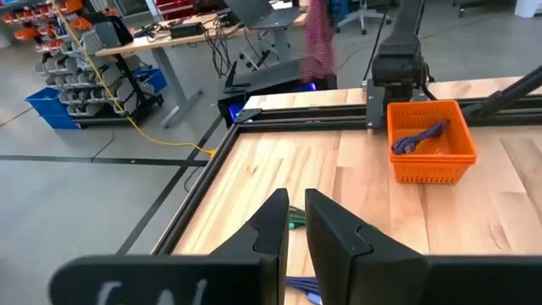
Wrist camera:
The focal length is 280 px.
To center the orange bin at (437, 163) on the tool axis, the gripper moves 0.23 meters right and 0.09 meters down.
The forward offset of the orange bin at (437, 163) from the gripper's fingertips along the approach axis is 0.28 meters.
